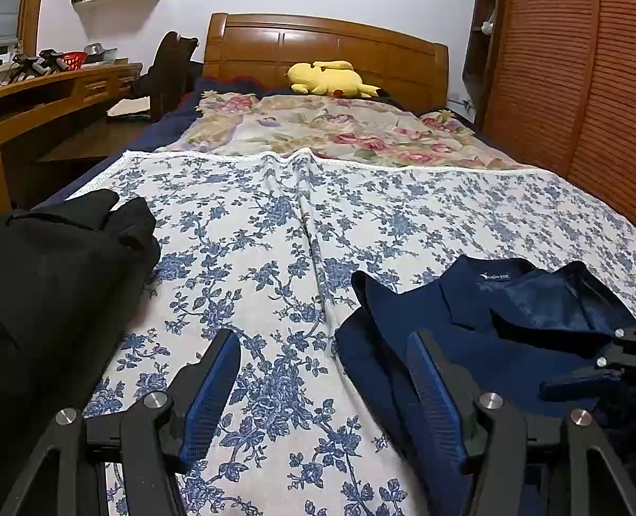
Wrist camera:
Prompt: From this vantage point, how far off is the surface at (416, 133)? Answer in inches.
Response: 46.8 in.

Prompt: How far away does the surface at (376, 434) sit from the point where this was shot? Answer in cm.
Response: 19.6 cm.

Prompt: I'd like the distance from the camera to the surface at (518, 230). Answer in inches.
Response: 21.7 in.

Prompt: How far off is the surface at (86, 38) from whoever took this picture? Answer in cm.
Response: 125.5 cm.

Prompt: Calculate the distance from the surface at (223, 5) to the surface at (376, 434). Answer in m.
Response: 1.989 m.

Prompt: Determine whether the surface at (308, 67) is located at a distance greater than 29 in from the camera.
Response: Yes.

